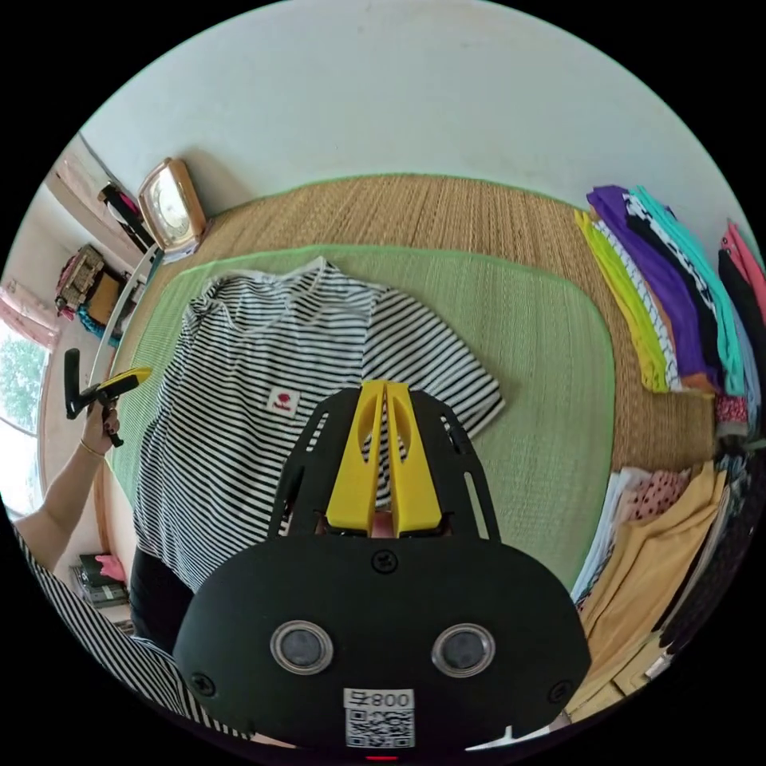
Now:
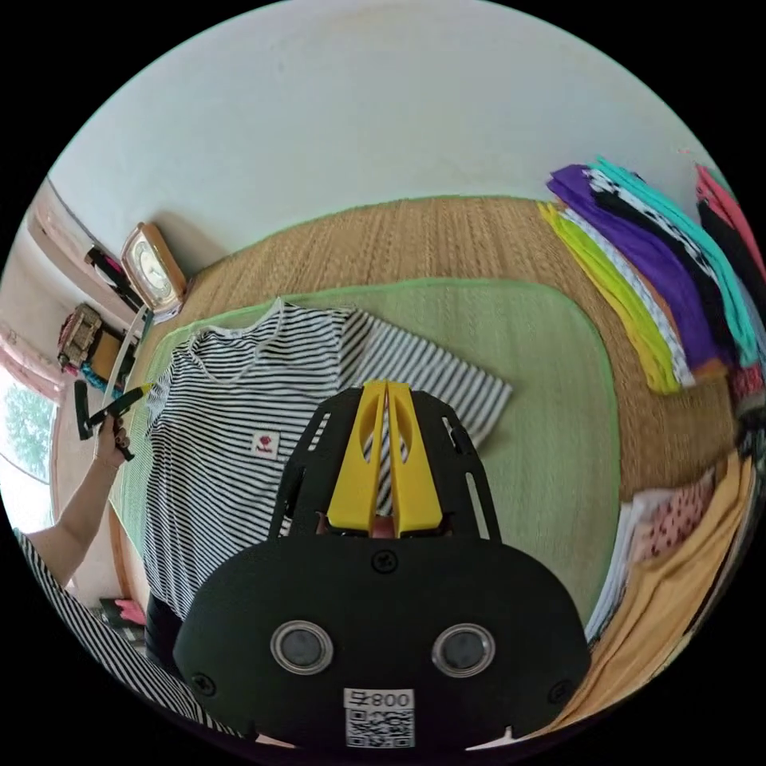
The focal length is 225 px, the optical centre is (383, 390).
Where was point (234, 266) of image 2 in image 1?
[263, 210]
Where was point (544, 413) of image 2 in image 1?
[558, 386]
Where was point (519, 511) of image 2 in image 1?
[532, 465]
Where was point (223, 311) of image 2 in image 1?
[249, 252]
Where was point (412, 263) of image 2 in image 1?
[456, 236]
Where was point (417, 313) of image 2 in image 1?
[459, 281]
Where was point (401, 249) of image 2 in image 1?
[446, 221]
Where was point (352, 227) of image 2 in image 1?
[396, 192]
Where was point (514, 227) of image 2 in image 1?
[549, 226]
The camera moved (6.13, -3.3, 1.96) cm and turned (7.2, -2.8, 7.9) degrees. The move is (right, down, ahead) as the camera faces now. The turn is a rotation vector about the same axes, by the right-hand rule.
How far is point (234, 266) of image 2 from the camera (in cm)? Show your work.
Same point in image 1: (263, 210)
Lens distortion: too large to triangulate
Estimated depth ≈ 53.3 cm
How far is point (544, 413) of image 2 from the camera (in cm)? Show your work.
Same point in image 1: (558, 386)
Lens distortion: too large to triangulate
Estimated depth ≈ 21.2 cm
